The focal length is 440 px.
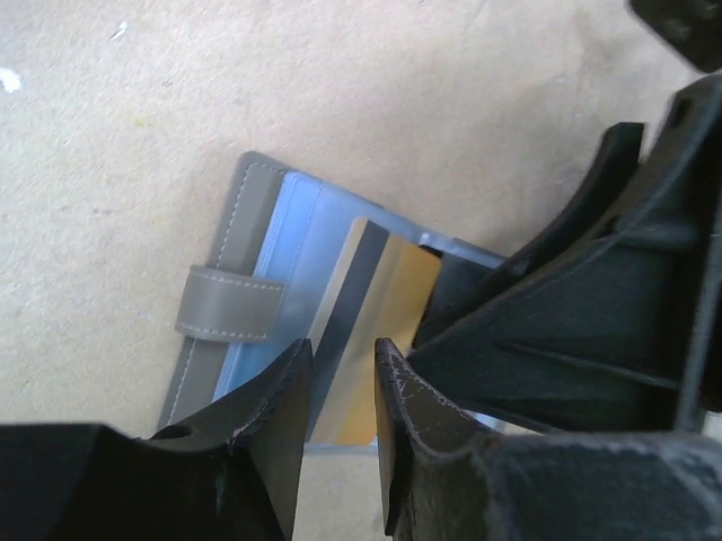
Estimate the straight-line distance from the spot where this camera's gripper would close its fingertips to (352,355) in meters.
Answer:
0.026

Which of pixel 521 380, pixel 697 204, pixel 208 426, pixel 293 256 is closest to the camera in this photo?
pixel 208 426

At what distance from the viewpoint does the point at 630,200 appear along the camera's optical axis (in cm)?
11.7

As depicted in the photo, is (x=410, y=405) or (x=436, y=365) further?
(x=436, y=365)

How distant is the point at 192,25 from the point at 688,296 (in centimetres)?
17.6

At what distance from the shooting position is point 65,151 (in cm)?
14.3

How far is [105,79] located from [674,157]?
0.170m

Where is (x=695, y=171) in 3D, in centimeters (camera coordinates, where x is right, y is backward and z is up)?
(8.3, -11.0, 2.6)

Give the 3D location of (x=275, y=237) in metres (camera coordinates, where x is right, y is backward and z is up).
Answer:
(-0.032, -0.157, 0.013)

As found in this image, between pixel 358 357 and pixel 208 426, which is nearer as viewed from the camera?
pixel 208 426

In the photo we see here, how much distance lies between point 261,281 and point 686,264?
127 mm

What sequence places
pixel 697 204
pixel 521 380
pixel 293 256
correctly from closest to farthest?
1. pixel 697 204
2. pixel 521 380
3. pixel 293 256

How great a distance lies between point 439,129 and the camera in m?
0.191

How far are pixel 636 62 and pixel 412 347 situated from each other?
19.3 cm

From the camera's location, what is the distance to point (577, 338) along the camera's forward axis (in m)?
0.128

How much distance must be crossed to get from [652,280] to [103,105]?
0.178 meters

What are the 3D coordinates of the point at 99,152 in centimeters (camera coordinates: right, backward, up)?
(-9.0, -14.6, 4.1)

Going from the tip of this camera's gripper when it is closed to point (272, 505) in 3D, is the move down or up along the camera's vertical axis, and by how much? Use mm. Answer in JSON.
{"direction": "down", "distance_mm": 18}

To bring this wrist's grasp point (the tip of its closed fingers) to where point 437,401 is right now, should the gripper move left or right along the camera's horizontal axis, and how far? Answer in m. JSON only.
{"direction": "right", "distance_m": 0.023}

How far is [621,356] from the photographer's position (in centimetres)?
12.5

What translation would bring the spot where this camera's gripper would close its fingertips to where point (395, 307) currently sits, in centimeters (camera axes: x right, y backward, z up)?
(2.0, -2.9, 1.2)

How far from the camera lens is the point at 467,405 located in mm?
140

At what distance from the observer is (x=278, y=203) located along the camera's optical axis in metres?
0.157

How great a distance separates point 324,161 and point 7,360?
0.129 metres

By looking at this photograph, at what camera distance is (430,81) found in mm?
187

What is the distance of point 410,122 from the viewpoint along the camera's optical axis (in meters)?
0.186

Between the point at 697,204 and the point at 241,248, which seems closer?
the point at 697,204
